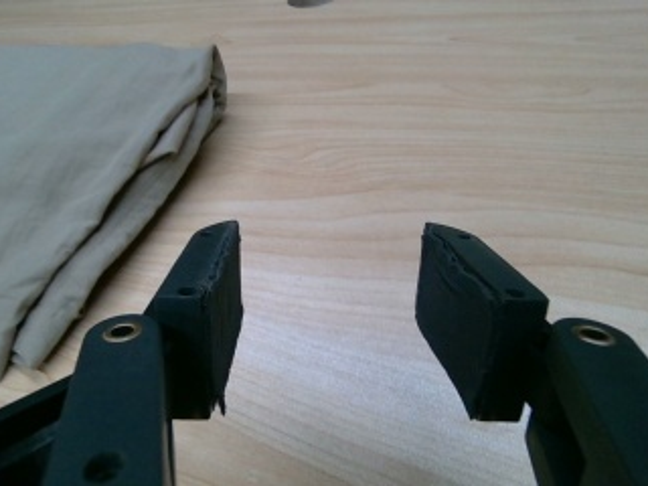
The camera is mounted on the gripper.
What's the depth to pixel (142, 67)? 23.4 centimeters
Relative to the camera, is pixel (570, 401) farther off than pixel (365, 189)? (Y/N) N
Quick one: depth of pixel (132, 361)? 6.0 centimeters
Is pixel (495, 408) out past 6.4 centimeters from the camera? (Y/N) Y
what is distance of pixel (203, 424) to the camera 14.8 centimeters
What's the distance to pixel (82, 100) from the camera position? 22.2 centimeters
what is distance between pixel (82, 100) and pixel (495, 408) 23.6 centimeters
